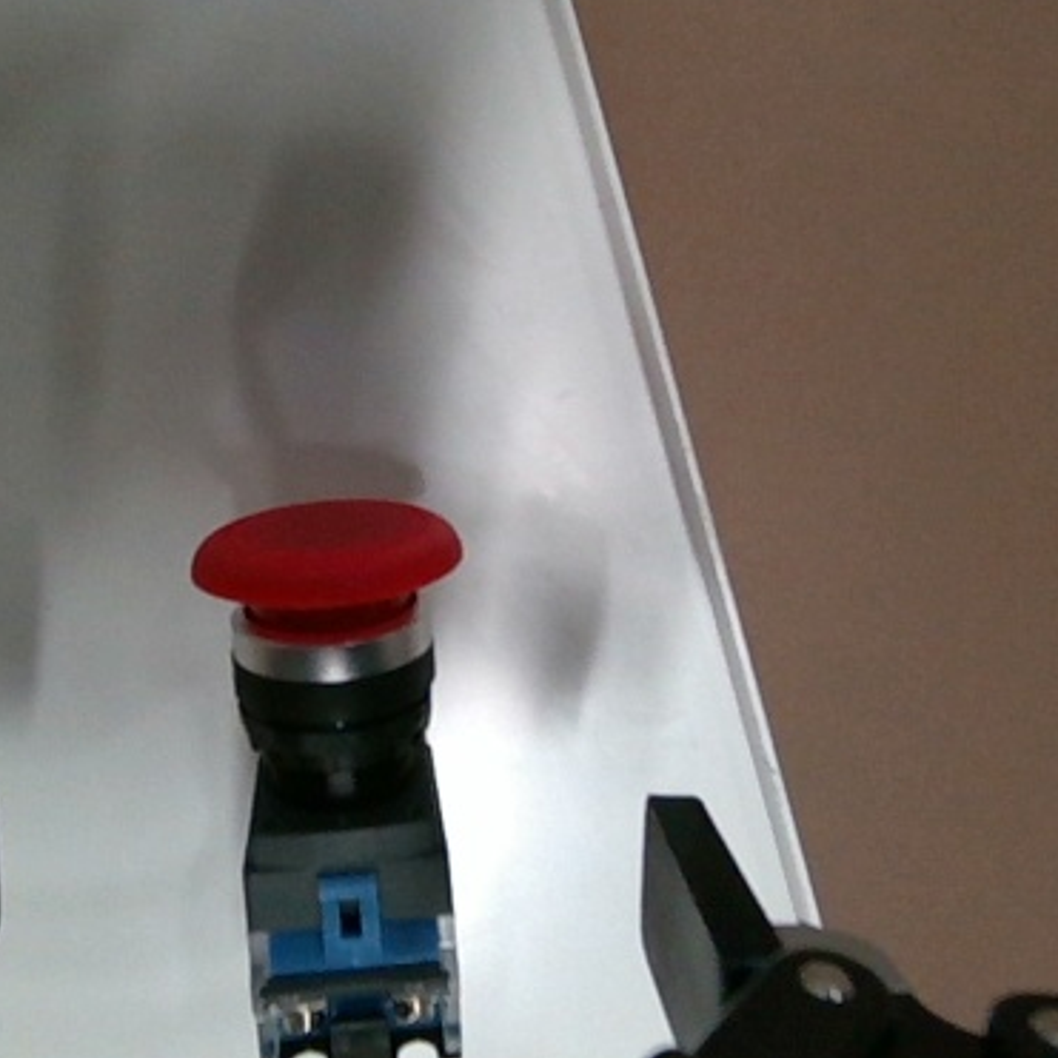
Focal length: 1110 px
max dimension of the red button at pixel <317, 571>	37 mm.
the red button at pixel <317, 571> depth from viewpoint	151 mm.
